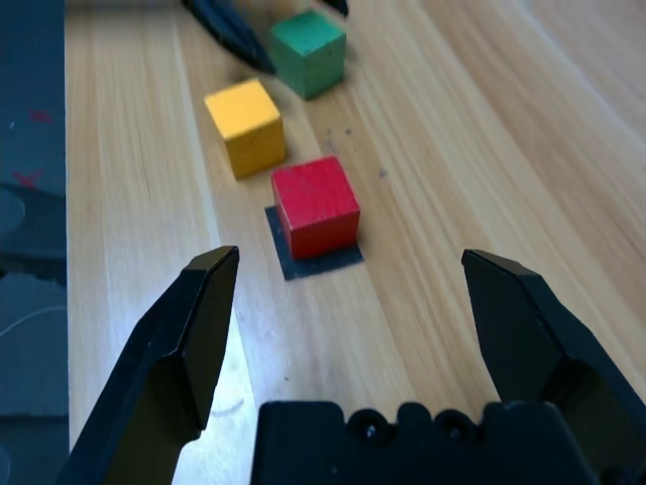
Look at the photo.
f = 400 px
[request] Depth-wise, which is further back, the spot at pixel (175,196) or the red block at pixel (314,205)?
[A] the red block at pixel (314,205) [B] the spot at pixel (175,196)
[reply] [B]
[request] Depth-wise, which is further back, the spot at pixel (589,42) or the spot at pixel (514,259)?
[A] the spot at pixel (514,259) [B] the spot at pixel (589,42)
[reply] [B]
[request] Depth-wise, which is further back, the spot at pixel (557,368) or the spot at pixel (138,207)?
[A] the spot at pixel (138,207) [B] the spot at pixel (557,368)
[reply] [A]
